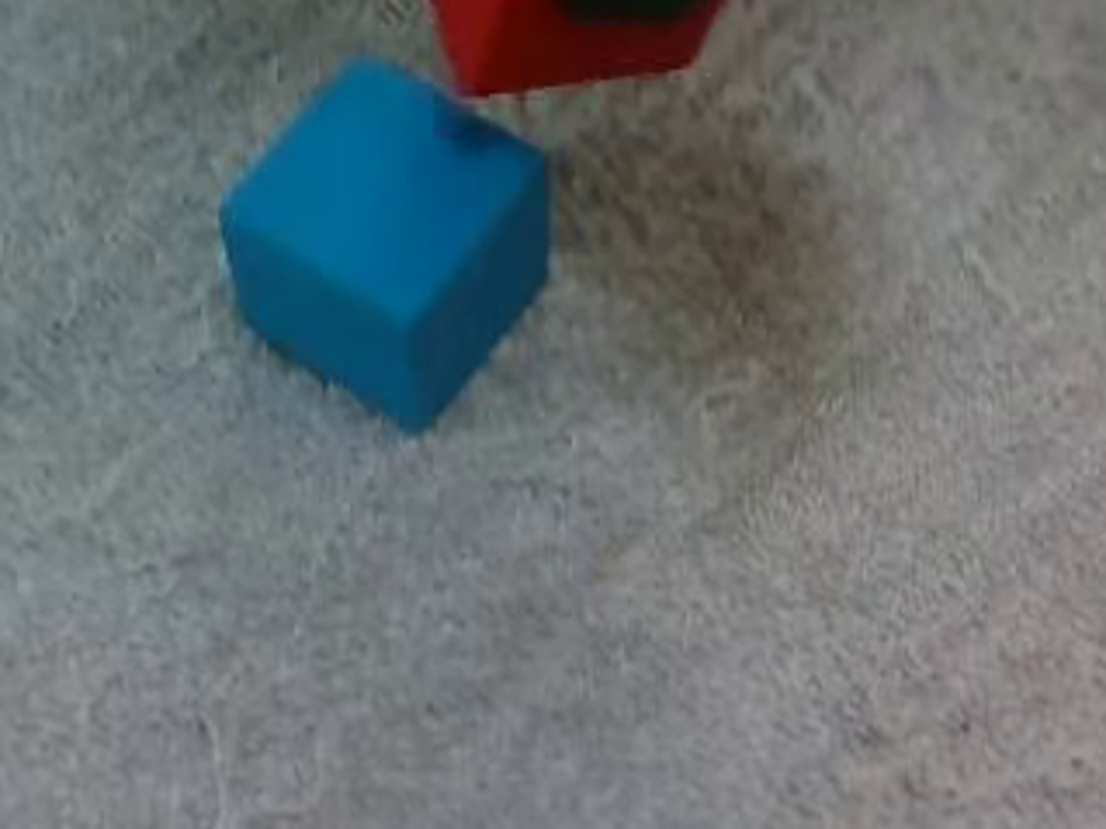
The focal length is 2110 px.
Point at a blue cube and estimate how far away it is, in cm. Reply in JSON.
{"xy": [386, 237], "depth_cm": 35.0}
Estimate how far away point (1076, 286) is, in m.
0.367
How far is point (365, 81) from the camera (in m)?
0.363
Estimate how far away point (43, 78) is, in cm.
42.9
